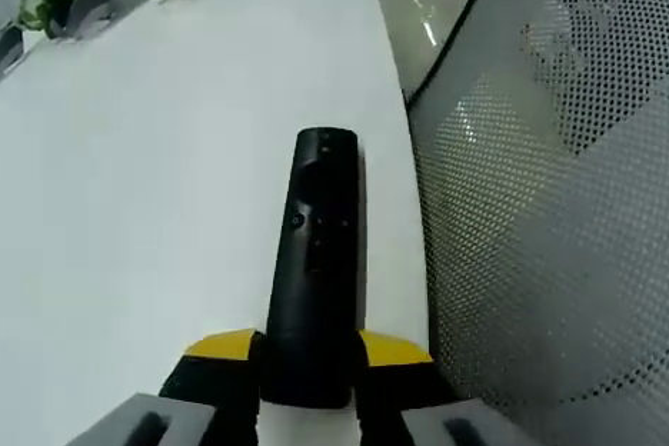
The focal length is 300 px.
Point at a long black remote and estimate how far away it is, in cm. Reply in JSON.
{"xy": [318, 258], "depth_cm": 12.0}
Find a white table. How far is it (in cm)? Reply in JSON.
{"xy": [93, 215], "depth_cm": 16.1}
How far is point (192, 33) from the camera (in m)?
0.315
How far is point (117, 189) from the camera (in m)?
0.174
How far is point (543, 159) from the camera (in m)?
0.110
